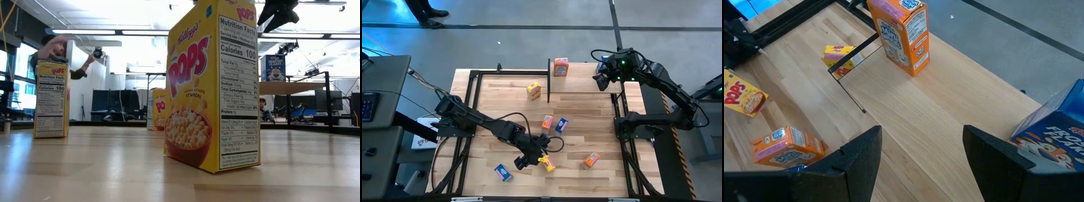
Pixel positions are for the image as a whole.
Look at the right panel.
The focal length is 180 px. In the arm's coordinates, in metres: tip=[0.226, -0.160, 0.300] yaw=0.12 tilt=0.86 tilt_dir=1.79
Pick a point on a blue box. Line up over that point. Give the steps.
Blue box: at (1055, 129)
Spot straight below the gripper: (929, 170)
Gap right in the picture ≈ 0.118 m
Gap up in the picture ≈ 0.021 m
Picture right, in the arm's axes = (cos(yaw), sin(yaw)) = (cos(0.12), sin(0.12)) = (0.993, 0.120)
Picture up, in the arm's axes = (-sin(yaw), cos(yaw)) = (-0.120, 0.993)
Move = gap right × picture right + gap up × picture up = 0.118 × (0.993, 0.120) + 0.021 × (-0.120, 0.993) = (0.115, 0.035) m
Target = tip + move = (0.226, -0.160) + (0.115, 0.035) = (0.341, -0.125) m
Length of the move = √(0.115² + 0.035²) = 0.120 m
Lined up before the move (within 0.02 m)? 0.120 ≥ 0.02, so no
